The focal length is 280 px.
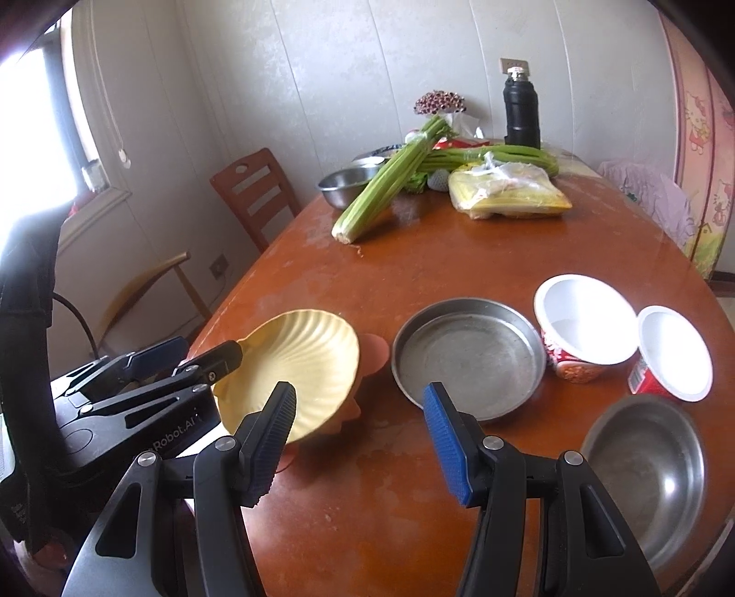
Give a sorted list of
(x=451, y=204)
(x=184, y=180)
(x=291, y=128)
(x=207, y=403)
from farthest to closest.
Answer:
(x=291, y=128), (x=184, y=180), (x=451, y=204), (x=207, y=403)

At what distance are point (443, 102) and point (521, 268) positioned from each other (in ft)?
2.695

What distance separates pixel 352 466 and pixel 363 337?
11.7cm

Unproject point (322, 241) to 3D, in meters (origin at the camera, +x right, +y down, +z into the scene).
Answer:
(-0.070, -0.129, 0.490)

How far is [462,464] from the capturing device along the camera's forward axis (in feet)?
0.228

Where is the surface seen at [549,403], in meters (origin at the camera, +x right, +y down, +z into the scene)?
(0.159, 0.076, 0.194)

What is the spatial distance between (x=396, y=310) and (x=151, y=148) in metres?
1.169

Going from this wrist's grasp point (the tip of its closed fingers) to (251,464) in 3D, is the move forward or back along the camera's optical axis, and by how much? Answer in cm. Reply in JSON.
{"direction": "back", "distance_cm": 6.1}

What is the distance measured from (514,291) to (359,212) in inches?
10.37

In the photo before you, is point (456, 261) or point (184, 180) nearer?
point (456, 261)

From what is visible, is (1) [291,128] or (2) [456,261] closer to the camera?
(2) [456,261]

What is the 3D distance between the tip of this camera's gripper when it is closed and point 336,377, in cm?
11.9

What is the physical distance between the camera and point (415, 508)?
16.5 centimetres

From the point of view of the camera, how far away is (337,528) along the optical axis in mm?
164

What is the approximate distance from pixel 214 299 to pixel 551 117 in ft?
5.583

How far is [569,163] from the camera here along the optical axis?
616 millimetres

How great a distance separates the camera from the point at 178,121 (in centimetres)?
83.5

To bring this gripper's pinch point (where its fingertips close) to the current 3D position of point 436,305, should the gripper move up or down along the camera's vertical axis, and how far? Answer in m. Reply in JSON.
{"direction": "up", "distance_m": 0.046}

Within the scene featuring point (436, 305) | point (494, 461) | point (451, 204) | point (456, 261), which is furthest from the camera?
point (451, 204)

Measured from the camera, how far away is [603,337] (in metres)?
0.204

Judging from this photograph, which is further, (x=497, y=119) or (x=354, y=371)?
(x=497, y=119)

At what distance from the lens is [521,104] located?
500mm

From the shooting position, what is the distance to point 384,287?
1.167 ft

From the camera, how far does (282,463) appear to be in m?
0.186

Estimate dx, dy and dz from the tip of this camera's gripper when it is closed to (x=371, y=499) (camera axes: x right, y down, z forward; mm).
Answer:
(6, 100, 49)

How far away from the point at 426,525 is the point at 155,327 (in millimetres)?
1062

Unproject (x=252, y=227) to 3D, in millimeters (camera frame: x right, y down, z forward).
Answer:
(-437, -347, 1033)
